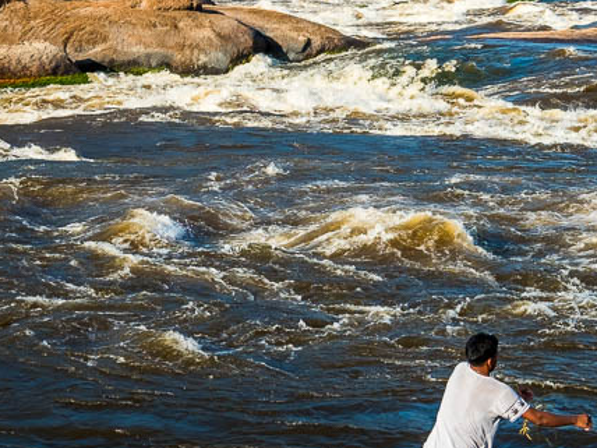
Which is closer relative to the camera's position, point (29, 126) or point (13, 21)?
point (29, 126)

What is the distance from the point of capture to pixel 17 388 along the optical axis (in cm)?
830

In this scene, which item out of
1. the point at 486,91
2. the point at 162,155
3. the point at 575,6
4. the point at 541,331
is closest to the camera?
the point at 541,331

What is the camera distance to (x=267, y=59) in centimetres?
2209

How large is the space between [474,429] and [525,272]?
5.63 m

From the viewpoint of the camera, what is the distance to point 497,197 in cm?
1339

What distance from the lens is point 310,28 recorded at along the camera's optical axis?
23586 millimetres

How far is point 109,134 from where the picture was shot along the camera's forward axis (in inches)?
671

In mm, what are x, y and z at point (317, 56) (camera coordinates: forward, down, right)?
(23124, -3113, 370)

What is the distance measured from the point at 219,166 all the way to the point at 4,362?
6641 mm

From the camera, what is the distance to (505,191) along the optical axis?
13651 millimetres

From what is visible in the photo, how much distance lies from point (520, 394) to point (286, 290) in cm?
518

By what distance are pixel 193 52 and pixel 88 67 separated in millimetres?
1728

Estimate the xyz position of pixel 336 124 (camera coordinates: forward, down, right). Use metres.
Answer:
(18.04, -1.44, 0.57)

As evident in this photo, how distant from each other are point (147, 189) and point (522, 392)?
29.3ft

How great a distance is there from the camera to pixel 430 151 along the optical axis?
53.0ft

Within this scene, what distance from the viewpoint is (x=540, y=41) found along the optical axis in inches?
997

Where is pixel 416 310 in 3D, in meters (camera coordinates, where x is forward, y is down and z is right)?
(9.76, 0.69, 0.94)

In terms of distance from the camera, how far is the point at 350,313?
9.75 m

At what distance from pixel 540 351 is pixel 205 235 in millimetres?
4178

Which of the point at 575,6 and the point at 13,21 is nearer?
the point at 13,21

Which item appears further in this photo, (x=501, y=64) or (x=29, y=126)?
(x=501, y=64)

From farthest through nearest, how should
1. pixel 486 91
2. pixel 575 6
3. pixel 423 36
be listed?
pixel 575 6, pixel 423 36, pixel 486 91
